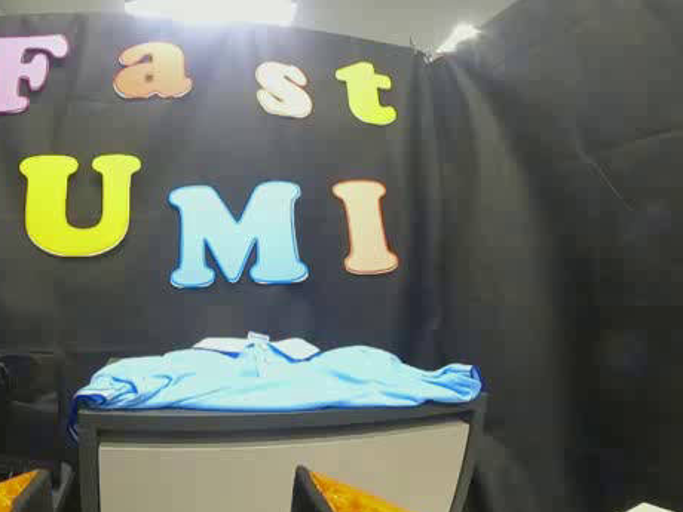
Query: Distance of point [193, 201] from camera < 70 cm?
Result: no
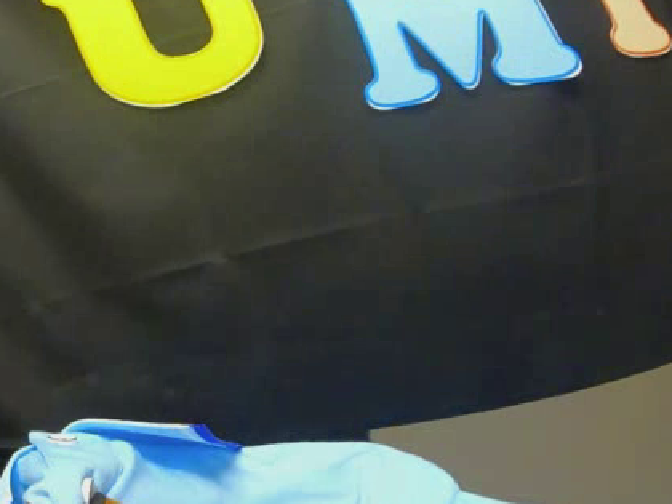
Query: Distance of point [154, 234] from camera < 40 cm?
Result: no
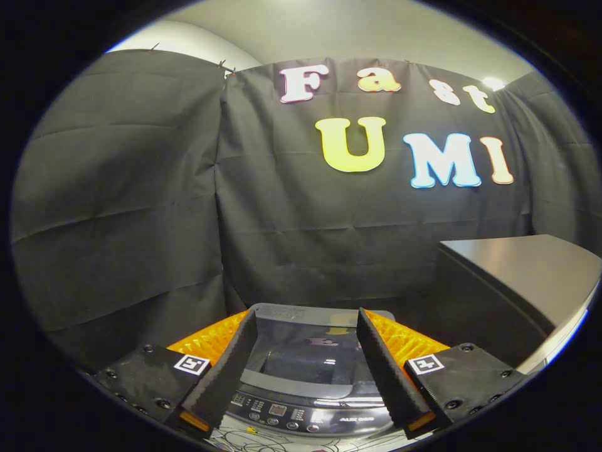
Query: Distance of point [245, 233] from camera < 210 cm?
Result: yes
